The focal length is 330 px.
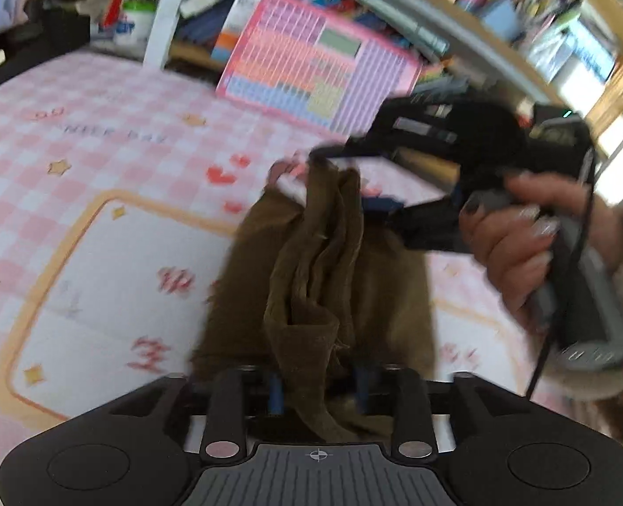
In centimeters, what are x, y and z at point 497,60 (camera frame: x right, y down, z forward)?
(38.3, -41.2, 52.3)

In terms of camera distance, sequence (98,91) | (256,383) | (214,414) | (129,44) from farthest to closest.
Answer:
(129,44)
(98,91)
(256,383)
(214,414)

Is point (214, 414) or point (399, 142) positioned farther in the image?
point (399, 142)

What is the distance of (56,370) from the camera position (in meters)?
0.15

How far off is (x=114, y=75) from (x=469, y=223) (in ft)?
1.81

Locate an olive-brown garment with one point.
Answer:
(320, 274)

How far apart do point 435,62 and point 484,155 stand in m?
0.48

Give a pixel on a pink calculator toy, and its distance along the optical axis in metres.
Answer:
(320,67), 0.490 metres

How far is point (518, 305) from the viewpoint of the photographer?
0.15 meters

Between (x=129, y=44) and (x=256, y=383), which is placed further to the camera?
(x=129, y=44)

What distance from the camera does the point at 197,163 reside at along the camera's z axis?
0.34 m

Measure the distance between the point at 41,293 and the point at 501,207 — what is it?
30.0 centimetres

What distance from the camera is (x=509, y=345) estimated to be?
1.223 feet

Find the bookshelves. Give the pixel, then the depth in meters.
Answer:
[517, 27], 0.392 meters

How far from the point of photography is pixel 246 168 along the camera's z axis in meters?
0.37

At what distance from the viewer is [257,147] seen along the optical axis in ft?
1.37

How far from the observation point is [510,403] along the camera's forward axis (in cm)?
7.0

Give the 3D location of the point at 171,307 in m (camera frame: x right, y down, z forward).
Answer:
(-0.100, 0.037, 0.217)

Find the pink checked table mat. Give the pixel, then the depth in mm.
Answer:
(98, 154), 282 mm

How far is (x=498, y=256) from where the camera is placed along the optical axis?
0.15m

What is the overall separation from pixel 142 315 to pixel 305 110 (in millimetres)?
431
